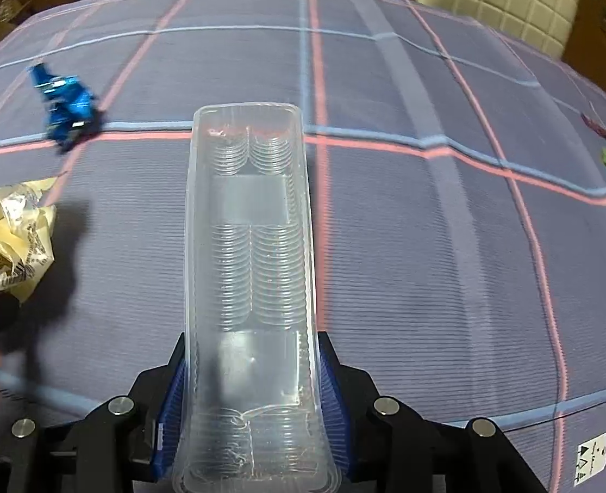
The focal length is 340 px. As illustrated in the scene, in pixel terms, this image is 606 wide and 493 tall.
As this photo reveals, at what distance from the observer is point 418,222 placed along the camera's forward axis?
177 mm

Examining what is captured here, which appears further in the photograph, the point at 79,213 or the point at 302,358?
the point at 79,213

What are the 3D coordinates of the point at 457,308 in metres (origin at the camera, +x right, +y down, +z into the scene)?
(0.079, 0.030, 0.156)

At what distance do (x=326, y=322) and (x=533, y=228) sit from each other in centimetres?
16.2

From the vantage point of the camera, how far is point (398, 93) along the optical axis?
9.46 inches

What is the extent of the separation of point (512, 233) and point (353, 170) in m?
0.11

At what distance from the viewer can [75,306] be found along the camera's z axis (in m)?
0.13

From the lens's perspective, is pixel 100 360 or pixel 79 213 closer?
pixel 100 360

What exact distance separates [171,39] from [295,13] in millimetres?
138

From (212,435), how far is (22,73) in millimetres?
405

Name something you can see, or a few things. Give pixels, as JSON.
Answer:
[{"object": "clear plastic tray", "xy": [249, 263]}]

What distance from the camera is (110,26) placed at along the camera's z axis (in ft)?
0.94

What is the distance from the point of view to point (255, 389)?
0.12 metres

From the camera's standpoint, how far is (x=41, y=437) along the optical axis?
5.0cm

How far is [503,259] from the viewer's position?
0.571 feet

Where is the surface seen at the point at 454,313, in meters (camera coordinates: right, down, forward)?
(0.077, 0.032, 0.154)

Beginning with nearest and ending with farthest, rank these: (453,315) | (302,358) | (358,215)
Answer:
(302,358), (453,315), (358,215)

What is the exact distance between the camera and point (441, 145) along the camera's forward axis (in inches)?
8.40
